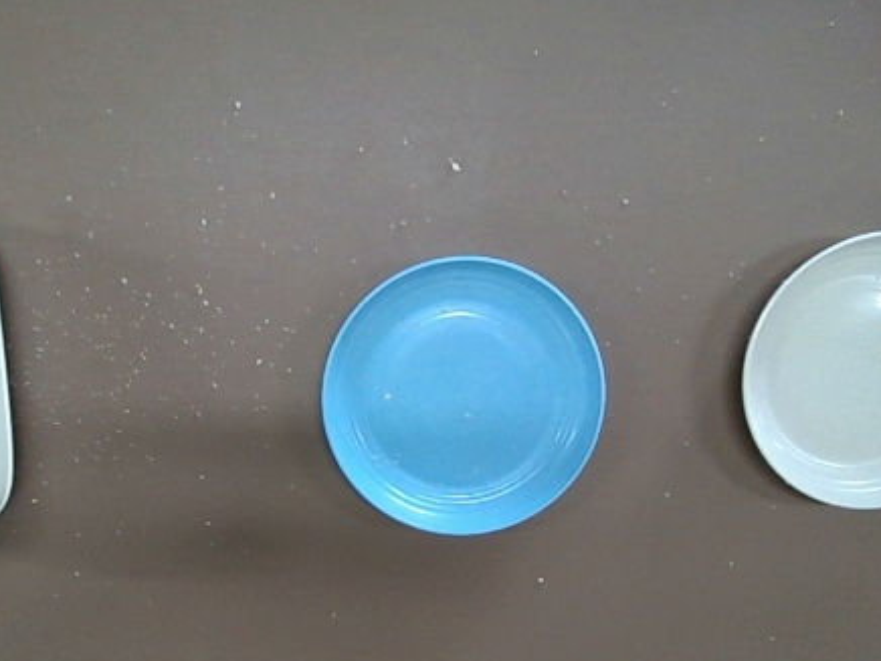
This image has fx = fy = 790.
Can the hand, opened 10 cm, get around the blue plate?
No
